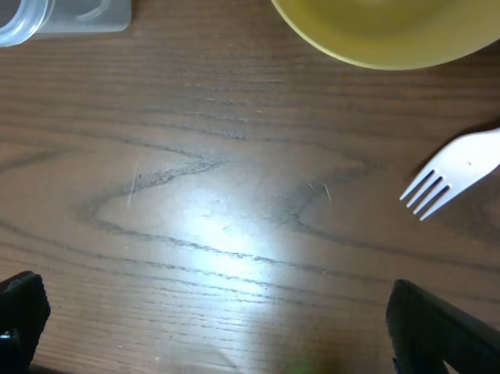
Q1. In the camera's view, shifting the gripper which way, left or right, would narrow the sideways gap to the pale yellow cup at <392, 23>?
A1. right

Q2. True or false: from the camera, it is false that the pale yellow cup at <392, 23> is right of the white plastic fork at <470, 157>?
A2. true

Q3. In a NumPy image array indexed as img[row, col] with row 0 at the top, is the row index of the pale yellow cup at <392, 23> smaller than that of the white plastic fork at <470, 157>?
A3. yes

